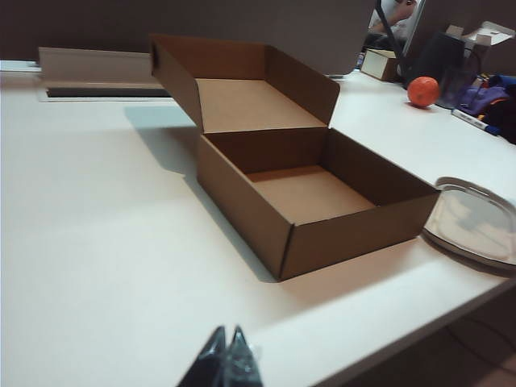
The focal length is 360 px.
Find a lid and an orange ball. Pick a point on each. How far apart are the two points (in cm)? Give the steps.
Lid: at (476, 222), depth ~ 48.1 cm
Orange ball: at (423, 90), depth ~ 94.2 cm
Gap in the image plane ~ 32.9 cm
Depth gap = 94.2 - 48.1 = 46.1 cm
Straight-line distance = sqrt(gap in the image plane**2 + depth gap**2) = sqrt(32.9**2 + 46.1**2) = 56.6 cm
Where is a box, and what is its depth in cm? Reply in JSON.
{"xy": [314, 194], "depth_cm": 46.9}
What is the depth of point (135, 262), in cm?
31.8
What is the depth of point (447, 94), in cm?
101.9
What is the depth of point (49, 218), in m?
0.35
